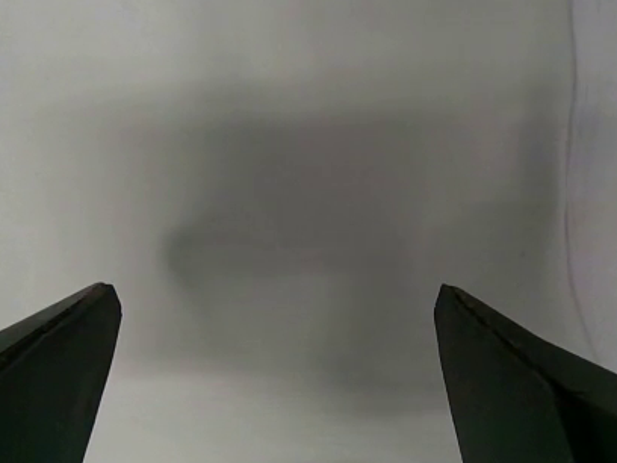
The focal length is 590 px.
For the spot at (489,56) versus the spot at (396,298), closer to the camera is the spot at (489,56).
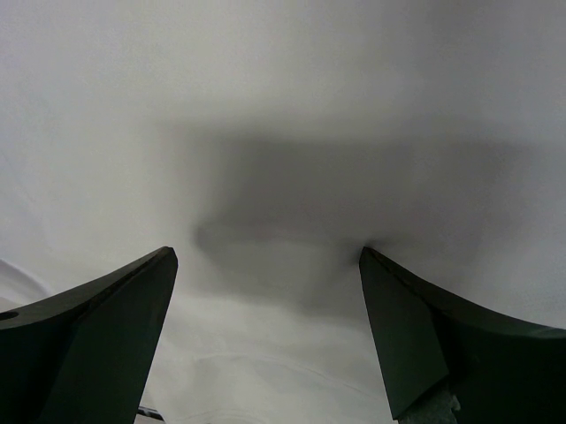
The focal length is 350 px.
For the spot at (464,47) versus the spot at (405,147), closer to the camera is the spot at (464,47).
